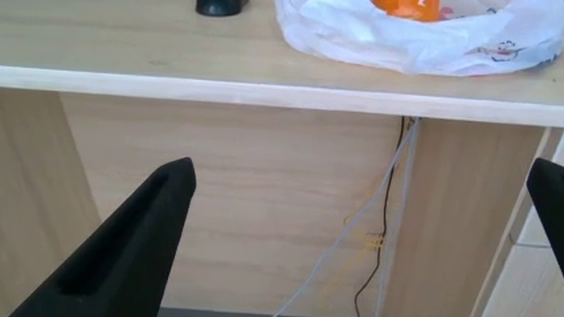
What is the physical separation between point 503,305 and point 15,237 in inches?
32.22

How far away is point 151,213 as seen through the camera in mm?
103

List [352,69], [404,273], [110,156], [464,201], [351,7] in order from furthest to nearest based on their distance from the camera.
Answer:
[110,156] > [404,273] > [464,201] > [352,69] > [351,7]

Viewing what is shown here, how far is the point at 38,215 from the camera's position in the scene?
2.881 ft

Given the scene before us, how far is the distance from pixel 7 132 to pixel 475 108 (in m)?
0.769

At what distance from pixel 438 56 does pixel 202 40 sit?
23.3 centimetres

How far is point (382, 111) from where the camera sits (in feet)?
1.170

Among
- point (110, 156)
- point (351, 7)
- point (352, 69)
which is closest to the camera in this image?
point (351, 7)

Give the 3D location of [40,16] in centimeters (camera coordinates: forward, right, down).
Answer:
(48.7, -24.6, -14.4)

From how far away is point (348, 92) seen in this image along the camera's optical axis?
0.353 metres

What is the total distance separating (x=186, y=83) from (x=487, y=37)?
23.5 centimetres

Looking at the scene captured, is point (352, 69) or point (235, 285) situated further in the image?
point (235, 285)

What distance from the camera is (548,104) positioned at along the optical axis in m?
0.327

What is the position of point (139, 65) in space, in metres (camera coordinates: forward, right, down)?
(0.385, -0.118, -0.076)

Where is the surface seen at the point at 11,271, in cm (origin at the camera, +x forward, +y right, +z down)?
(82.8, -48.5, 20.6)

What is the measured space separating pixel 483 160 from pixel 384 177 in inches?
13.71

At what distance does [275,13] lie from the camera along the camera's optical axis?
49.7 centimetres

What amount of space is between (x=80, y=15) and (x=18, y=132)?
426 mm

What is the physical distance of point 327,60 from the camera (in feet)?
1.287

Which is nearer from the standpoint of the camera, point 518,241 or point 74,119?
point 518,241

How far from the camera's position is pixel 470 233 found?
1.660ft

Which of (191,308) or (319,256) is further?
(191,308)

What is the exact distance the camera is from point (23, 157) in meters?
0.837
